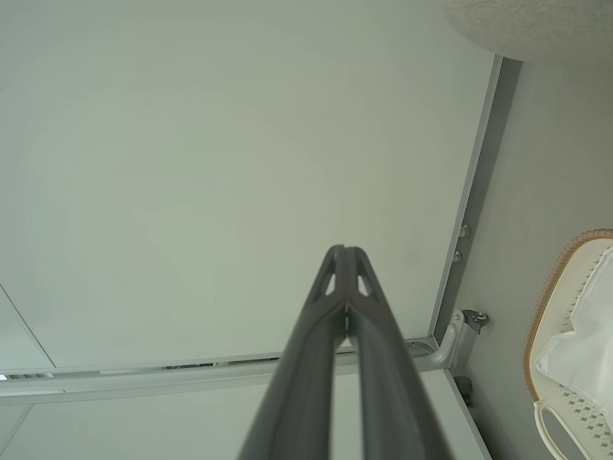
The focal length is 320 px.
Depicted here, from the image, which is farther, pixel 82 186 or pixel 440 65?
pixel 82 186

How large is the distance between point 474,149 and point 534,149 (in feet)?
0.409

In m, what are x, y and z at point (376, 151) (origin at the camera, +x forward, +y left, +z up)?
(0.686, -0.157, 0.176)

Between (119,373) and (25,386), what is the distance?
22.6cm

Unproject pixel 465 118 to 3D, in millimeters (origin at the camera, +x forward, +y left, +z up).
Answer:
(650, -347, 244)

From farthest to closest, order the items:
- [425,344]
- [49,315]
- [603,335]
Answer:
[425,344] > [49,315] > [603,335]

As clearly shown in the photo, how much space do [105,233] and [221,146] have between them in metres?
0.342

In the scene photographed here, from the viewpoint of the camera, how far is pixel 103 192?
70.0 cm

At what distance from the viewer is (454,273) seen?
0.940 meters

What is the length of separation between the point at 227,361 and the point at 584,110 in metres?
1.069

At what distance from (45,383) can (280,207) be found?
2.673 ft

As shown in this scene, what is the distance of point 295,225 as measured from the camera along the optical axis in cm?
77.2

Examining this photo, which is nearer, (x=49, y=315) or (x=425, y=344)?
(x=49, y=315)

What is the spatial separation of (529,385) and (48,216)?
38.46 inches

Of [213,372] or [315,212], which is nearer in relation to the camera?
[315,212]

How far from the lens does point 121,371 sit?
0.959 m

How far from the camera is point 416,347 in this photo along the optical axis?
38.41 inches

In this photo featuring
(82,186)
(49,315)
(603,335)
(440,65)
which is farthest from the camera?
(49,315)

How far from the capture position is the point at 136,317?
880mm

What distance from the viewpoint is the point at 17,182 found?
0.677 meters

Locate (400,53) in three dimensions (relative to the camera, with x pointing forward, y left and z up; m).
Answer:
(0.590, -0.182, 0.343)

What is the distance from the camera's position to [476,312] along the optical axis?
783mm

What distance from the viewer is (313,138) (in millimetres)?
669
